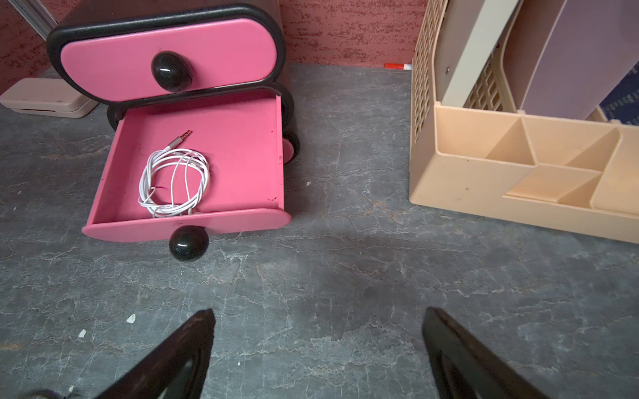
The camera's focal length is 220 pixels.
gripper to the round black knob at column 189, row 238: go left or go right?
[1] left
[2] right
1
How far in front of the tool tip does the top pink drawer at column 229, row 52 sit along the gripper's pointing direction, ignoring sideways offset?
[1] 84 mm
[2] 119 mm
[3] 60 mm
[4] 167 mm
4
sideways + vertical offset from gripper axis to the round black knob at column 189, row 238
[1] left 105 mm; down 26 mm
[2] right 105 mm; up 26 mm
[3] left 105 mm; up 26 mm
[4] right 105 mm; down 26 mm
1
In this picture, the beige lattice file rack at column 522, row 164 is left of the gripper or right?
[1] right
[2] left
1
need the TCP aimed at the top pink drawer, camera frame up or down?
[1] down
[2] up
2
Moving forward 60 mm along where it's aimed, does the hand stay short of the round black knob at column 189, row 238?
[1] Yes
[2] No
1
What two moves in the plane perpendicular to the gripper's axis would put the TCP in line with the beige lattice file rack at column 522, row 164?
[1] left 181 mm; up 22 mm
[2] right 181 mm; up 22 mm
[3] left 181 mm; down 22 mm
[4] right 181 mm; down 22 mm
2
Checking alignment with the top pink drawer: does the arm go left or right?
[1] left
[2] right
1
